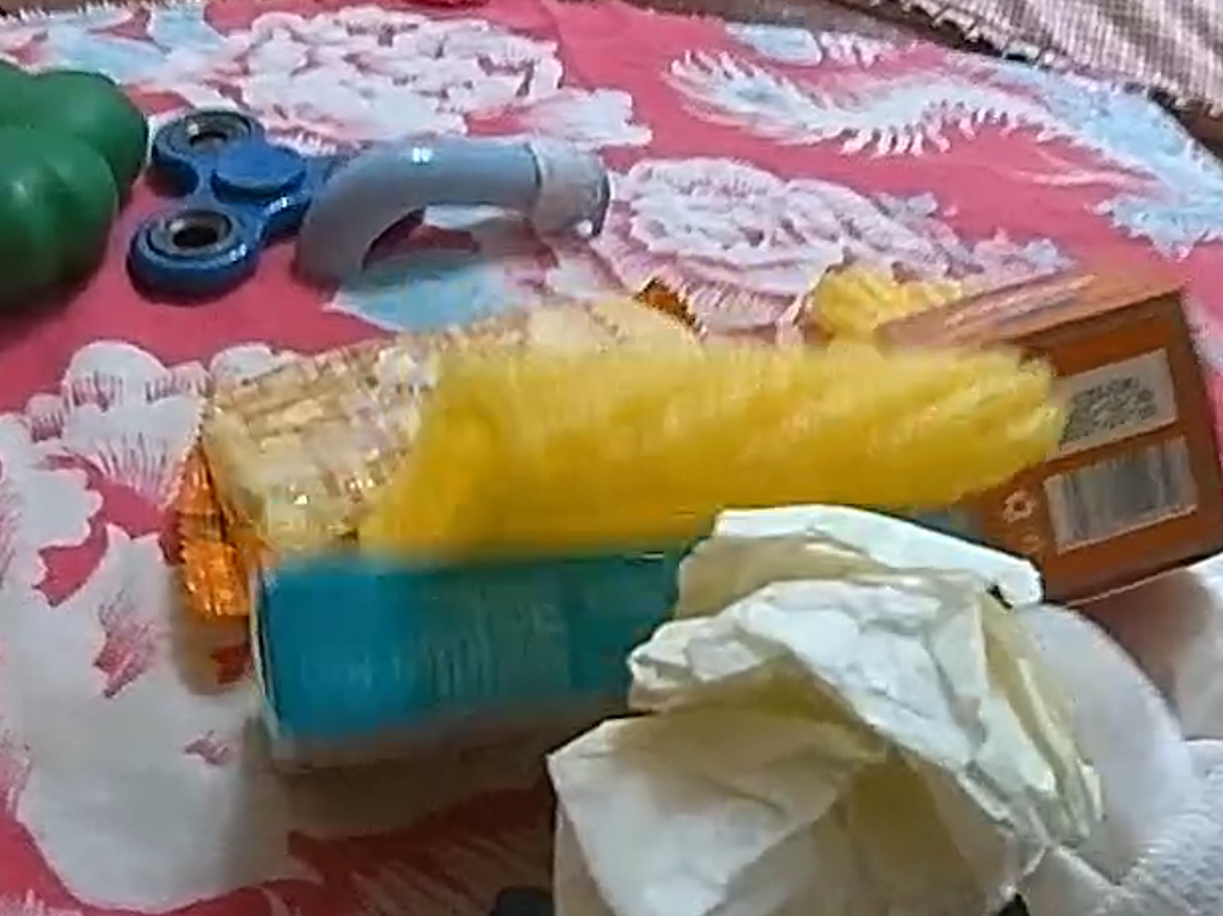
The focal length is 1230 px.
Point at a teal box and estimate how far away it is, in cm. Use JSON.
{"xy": [455, 650], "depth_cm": 12.4}
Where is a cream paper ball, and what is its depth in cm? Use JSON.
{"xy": [793, 889], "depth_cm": 10.6}
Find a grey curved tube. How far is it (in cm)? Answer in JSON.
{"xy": [455, 180], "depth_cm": 24.4}
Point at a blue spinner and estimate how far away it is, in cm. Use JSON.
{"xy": [216, 202], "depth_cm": 24.0}
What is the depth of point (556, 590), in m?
0.13
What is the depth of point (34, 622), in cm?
16.6
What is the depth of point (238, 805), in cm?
15.7
